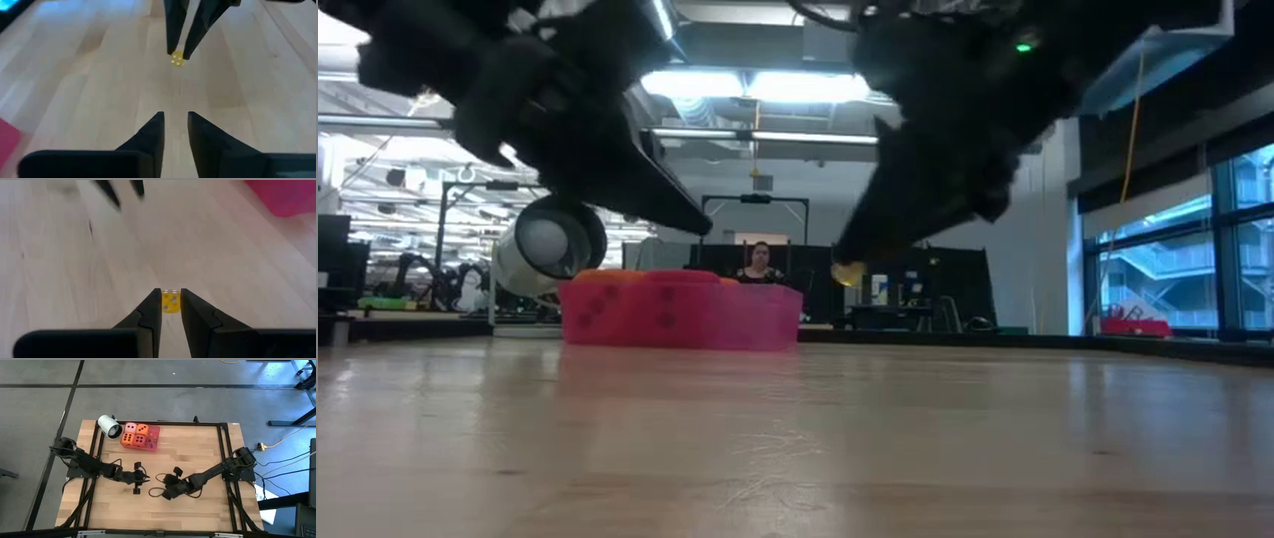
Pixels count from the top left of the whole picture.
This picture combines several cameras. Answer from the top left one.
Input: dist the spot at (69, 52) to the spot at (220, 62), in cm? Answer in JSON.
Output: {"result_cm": 29.9}
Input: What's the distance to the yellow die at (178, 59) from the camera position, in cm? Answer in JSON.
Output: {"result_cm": 18.5}
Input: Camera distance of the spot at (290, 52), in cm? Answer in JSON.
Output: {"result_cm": 27.5}
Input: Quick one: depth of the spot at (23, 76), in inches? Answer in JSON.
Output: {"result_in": 11.8}
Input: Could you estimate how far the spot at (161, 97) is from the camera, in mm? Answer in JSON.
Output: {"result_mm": 242}
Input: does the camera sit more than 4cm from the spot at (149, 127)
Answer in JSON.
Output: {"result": true}
